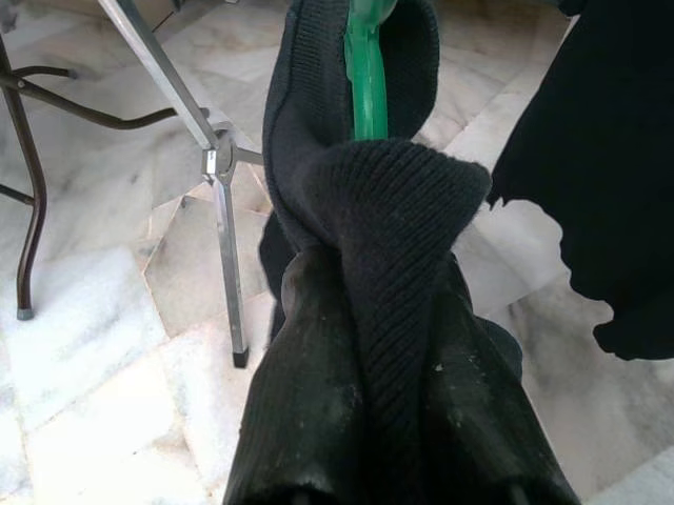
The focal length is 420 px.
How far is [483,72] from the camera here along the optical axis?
3.498ft

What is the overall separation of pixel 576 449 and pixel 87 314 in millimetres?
910

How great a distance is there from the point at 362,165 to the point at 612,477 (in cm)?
80.5

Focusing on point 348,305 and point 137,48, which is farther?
point 137,48

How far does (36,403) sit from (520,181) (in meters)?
0.917

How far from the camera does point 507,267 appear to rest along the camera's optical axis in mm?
815

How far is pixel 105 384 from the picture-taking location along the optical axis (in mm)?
764

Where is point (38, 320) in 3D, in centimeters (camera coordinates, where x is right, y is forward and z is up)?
(-59.1, 83.0, -13.0)

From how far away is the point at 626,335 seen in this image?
0.600 metres

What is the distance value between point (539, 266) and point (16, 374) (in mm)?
1014

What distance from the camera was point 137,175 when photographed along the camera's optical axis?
3.206 ft

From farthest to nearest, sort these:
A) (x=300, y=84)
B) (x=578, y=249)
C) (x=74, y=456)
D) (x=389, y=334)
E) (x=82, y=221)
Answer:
(x=82, y=221)
(x=74, y=456)
(x=578, y=249)
(x=300, y=84)
(x=389, y=334)

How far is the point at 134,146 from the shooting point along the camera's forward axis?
3.340ft

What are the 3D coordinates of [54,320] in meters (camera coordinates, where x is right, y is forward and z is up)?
(-0.557, 0.828, -0.129)

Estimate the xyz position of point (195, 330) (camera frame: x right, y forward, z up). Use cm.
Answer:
(-26.6, 79.7, -14.4)

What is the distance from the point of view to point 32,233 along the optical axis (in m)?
0.805

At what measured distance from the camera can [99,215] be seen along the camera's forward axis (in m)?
0.932

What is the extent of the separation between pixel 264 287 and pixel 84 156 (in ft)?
1.939

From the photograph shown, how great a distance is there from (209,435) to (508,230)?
685 millimetres

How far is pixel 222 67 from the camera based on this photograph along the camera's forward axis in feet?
3.717

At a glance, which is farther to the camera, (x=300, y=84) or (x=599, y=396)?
(x=599, y=396)

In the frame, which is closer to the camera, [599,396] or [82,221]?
[599,396]

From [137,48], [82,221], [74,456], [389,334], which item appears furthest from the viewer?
[82,221]
